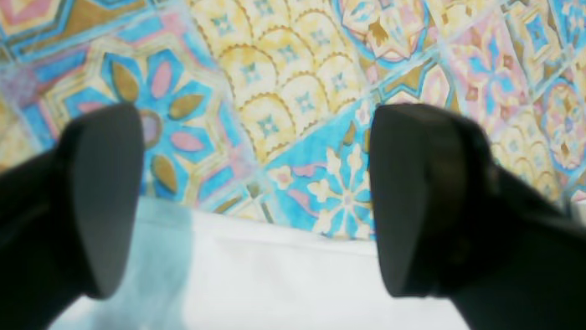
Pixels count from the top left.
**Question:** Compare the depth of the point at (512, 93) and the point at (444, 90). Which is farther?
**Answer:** The point at (512, 93)

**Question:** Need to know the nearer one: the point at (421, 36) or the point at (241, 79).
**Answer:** The point at (241, 79)

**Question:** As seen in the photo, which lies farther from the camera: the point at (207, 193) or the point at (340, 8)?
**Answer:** The point at (340, 8)

